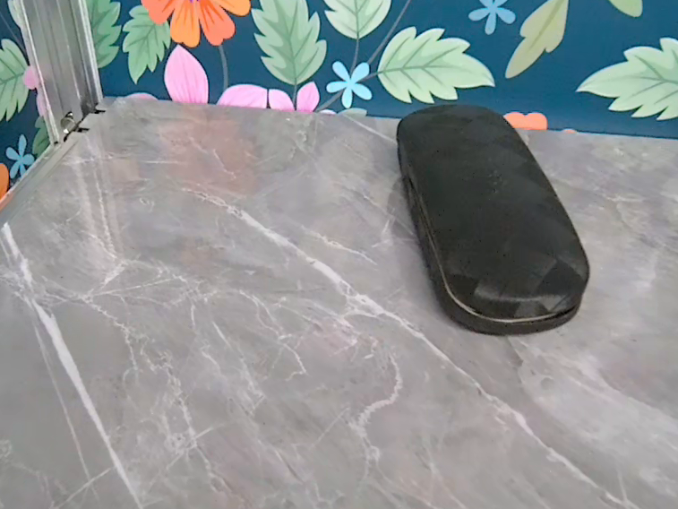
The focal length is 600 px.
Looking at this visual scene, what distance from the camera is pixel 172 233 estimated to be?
1.086 ft

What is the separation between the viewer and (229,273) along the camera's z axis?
0.305 metres

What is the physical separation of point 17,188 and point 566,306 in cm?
32.4

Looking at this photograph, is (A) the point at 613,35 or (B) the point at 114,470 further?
(A) the point at 613,35

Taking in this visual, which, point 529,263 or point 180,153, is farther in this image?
point 180,153

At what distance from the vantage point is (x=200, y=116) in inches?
17.59

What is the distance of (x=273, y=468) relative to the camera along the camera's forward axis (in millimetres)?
220

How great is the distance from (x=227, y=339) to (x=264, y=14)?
25.4 cm

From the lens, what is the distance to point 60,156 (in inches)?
15.74

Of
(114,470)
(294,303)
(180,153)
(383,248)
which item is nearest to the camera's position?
(114,470)

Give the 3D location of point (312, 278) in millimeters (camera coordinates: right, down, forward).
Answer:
(-16, 12, 304)

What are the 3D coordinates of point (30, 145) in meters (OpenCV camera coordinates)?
(-0.240, -0.078, 0.441)

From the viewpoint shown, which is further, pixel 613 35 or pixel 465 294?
pixel 613 35

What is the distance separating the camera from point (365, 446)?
0.755 feet

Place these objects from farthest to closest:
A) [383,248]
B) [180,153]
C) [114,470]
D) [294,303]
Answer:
1. [180,153]
2. [383,248]
3. [294,303]
4. [114,470]

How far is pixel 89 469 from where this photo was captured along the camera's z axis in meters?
0.214

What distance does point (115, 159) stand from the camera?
39.6 centimetres

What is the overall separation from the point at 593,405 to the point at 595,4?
256 millimetres

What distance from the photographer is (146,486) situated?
0.210 metres

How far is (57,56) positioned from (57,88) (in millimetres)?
24

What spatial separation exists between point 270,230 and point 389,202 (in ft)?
0.241

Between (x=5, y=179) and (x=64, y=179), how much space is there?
7.7 cm

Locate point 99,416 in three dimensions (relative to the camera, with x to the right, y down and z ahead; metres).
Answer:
(-0.099, 0.063, 0.233)
